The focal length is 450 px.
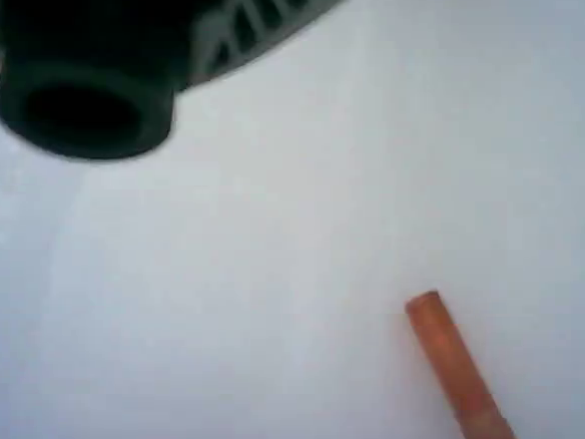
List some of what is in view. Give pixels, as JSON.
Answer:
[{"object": "bolt", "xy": [464, 373]}, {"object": "black sleeve", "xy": [83, 112]}]

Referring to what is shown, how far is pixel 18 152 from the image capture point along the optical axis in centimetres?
23.9

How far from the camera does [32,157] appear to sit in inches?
9.42

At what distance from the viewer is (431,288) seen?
0.794ft

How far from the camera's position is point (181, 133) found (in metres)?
0.234
